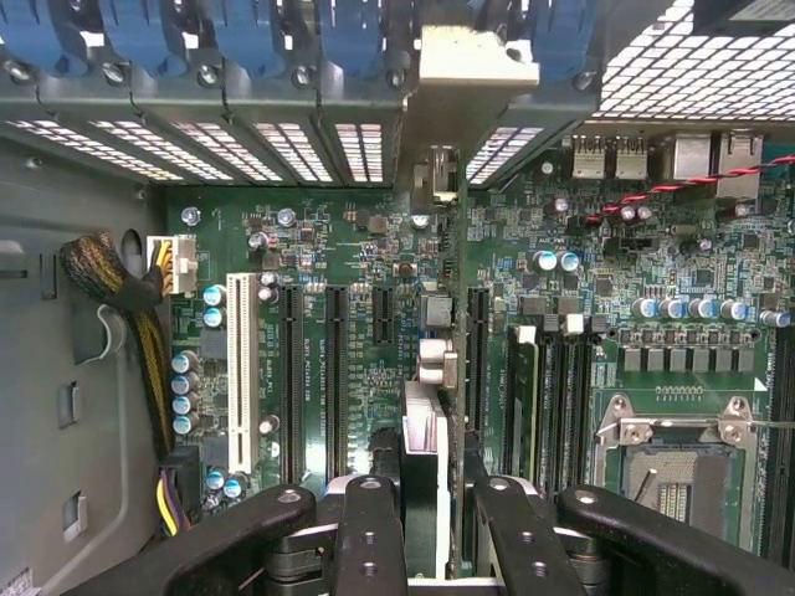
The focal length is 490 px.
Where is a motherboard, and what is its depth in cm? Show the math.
Location: (622, 334)
Opposite edges: (172, 316), (775, 358)
Span in the image = sqrt((775 - 172)^2 + (358 - 316)^2) = 604 px
Actual span: about 27.6 cm
Depth = focal length * actual span / span in the image = 490 * 27.6 / 604 = 22.4 cm
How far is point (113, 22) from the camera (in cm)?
9.1
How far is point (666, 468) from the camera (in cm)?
22.6
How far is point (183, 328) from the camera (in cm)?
21.6
